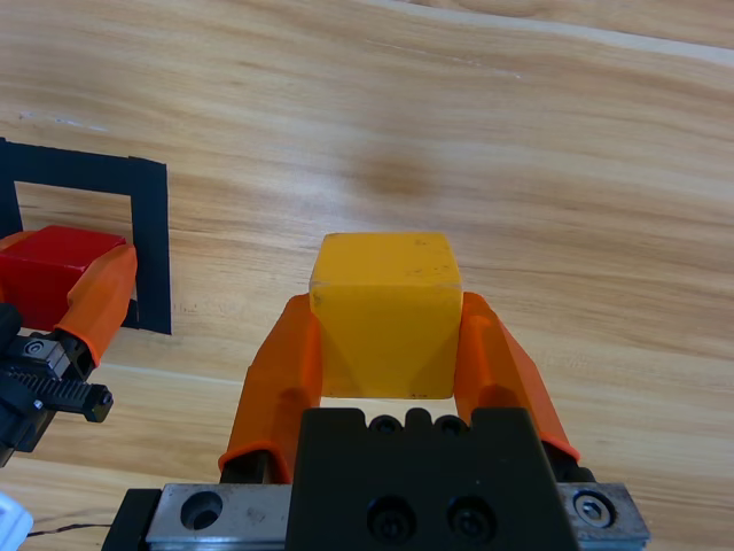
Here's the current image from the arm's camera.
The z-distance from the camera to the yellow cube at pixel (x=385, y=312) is 12.4 cm.
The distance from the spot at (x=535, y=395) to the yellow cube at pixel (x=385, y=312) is 4.4 cm.
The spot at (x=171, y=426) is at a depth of 30.0 cm.
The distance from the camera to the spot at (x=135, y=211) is 24.1 cm.
